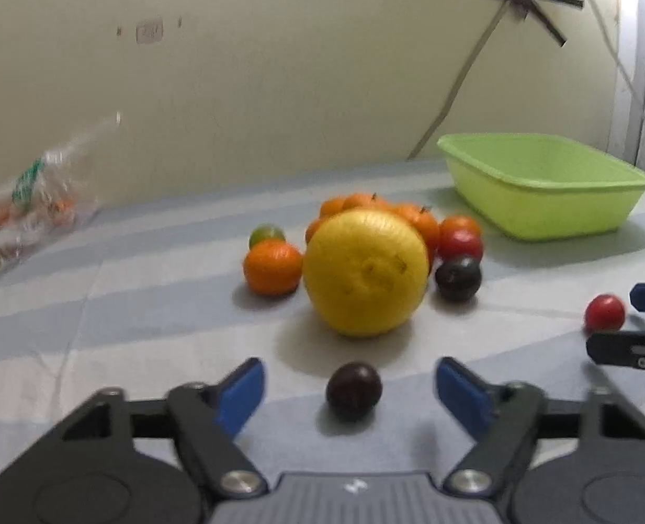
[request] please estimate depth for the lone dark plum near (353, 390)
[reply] Roughly 156 millimeters.
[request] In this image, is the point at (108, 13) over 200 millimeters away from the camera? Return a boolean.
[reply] True
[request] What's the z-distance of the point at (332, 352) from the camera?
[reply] Roughly 201 millimeters.
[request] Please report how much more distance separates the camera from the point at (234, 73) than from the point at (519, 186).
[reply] Roughly 180 millimeters.
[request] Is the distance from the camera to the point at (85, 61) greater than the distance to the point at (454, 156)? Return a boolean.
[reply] True
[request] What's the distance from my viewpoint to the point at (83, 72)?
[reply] Roughly 373 millimeters.
